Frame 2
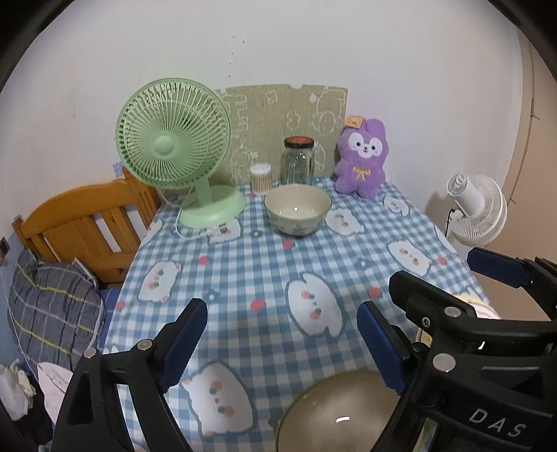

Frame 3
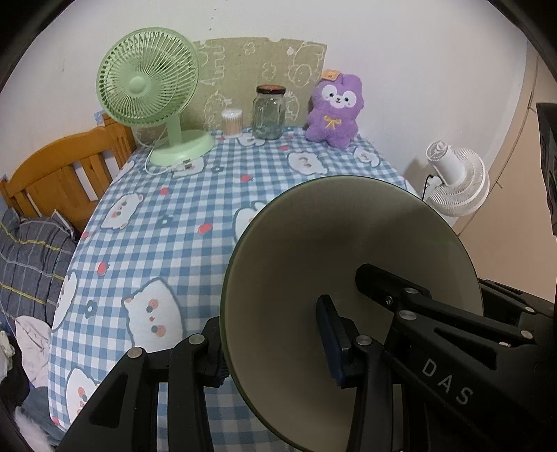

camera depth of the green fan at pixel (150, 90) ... 24.5 cm
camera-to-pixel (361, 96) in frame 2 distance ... 45.3 cm
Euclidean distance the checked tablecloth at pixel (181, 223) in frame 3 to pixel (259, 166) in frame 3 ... 20.2 cm
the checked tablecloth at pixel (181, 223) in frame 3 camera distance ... 30.8 cm
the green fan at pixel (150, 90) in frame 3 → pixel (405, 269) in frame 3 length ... 43.0 cm
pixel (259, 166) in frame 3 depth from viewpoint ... 42.0 cm
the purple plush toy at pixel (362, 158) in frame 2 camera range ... 47.6 cm
